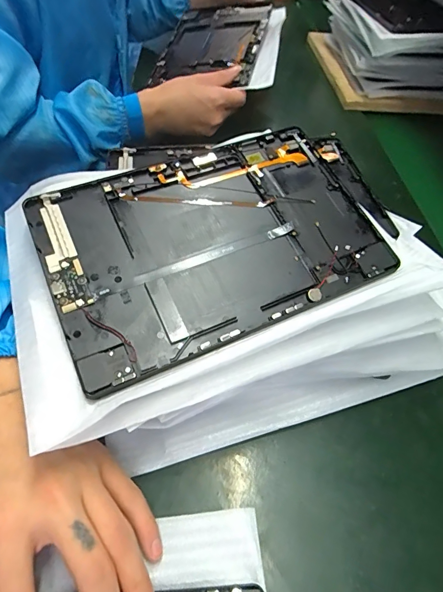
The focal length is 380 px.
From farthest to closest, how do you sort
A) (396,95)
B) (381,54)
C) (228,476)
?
(396,95), (381,54), (228,476)

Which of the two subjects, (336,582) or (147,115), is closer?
(336,582)

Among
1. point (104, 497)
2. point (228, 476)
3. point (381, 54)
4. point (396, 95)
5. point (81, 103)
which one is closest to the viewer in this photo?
point (104, 497)

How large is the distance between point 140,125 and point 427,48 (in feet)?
1.219

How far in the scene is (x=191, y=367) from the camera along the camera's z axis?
0.762ft

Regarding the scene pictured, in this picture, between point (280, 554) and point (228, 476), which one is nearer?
point (280, 554)

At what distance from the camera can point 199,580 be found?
229 millimetres

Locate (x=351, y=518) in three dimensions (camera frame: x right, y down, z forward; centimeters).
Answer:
(8.7, 14.9, 25.3)

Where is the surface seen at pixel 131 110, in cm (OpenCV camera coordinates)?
(-10.9, -22.5, 46.0)

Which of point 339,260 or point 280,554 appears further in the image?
point 339,260

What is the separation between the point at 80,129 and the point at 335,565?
0.475 m

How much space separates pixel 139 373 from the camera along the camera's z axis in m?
0.228

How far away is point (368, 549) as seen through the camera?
0.793ft

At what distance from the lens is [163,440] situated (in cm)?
27.6

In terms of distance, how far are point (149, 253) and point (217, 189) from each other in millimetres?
77

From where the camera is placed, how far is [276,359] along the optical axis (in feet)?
0.802

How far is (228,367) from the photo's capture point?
0.237 m

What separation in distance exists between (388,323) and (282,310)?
7.6 cm

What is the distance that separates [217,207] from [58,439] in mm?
187

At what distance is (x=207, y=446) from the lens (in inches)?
10.85

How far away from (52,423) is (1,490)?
0.146 ft

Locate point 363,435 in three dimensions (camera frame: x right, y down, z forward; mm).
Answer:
(106, 104, 283)

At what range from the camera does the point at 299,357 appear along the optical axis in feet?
0.816
